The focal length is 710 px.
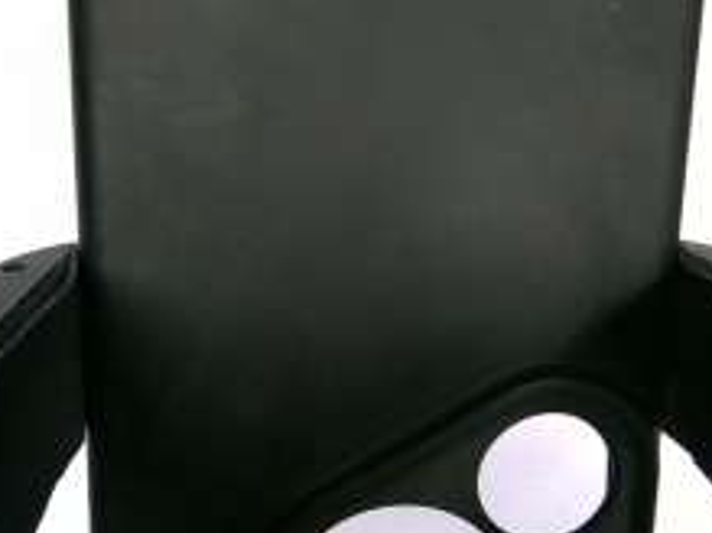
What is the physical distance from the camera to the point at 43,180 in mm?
181

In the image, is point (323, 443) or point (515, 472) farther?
point (515, 472)

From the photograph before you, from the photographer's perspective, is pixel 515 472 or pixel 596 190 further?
pixel 515 472

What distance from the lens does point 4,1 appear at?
0.582 feet

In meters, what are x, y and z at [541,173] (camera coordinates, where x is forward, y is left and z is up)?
(0.083, -0.021, 0.011)

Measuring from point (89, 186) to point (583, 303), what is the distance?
60 mm

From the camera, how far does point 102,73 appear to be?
0.08m

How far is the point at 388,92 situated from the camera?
0.08 m

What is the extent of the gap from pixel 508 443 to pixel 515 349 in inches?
4.79

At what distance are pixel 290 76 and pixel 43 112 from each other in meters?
0.13

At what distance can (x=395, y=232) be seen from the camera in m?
0.08

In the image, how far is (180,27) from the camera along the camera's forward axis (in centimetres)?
7.8

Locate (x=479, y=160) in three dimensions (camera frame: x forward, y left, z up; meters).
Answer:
(0.082, -0.014, 0.012)

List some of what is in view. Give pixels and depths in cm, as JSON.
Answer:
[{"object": "black phone case", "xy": [388, 186], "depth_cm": 8.1}]

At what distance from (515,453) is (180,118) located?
0.501 ft

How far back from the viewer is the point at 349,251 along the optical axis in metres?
0.08

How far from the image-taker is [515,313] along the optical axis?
0.09 metres
